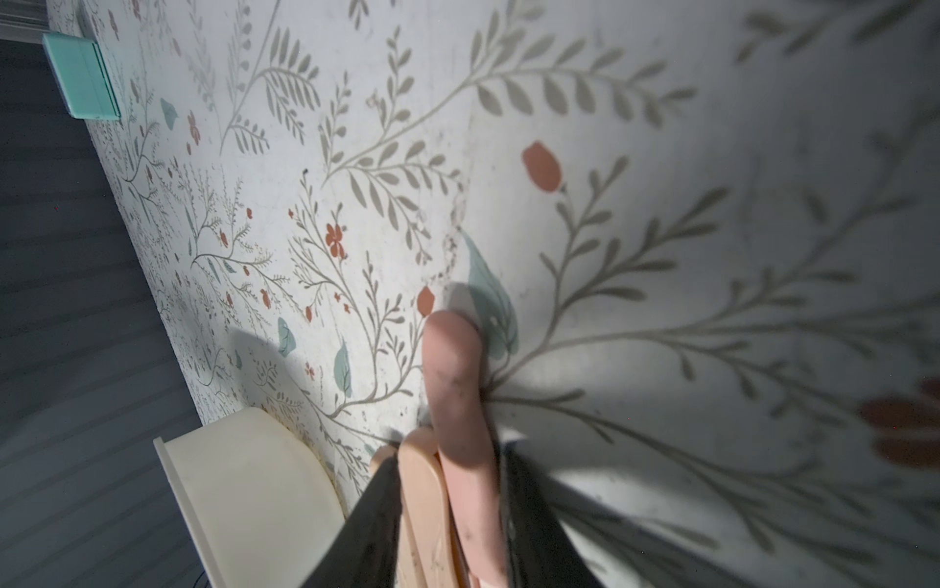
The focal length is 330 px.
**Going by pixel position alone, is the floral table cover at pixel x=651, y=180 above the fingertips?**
Yes.

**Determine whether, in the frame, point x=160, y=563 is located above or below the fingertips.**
Point x=160, y=563 appears below the fingertips in the frame.

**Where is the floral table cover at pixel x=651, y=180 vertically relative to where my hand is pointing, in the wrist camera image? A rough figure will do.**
Go 3 inches up.

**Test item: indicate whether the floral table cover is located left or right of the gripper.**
Right!

